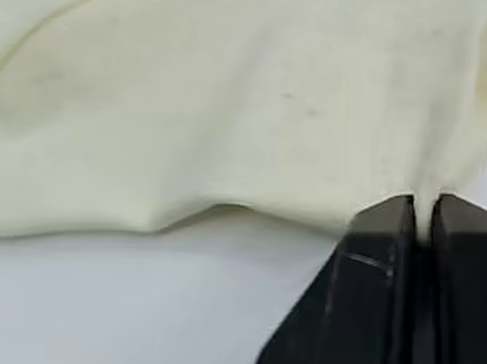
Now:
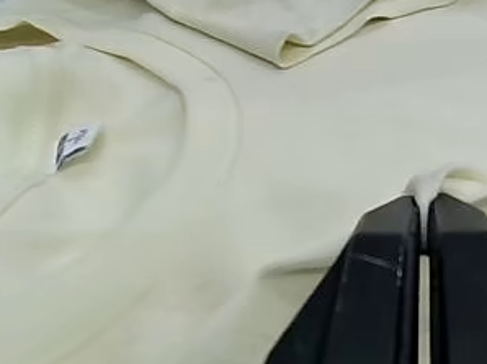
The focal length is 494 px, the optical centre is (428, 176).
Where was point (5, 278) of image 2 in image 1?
out of view
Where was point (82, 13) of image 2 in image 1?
out of view
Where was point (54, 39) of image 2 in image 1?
out of view
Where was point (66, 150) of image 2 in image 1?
out of view
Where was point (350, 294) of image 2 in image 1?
on the gripper
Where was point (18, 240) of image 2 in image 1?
out of view
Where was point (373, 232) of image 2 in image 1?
on the gripper
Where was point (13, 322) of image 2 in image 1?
out of view
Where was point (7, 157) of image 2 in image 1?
out of view
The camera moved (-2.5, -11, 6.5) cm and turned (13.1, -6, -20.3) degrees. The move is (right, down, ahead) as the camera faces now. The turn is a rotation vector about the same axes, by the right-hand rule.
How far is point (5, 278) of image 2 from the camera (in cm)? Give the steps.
Match in image 1: out of view, so can't triangulate
Depth by eye ~ 12.8 cm
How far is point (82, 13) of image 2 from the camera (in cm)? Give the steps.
Match in image 1: out of view, so can't triangulate
Depth by eye ~ 22.3 cm
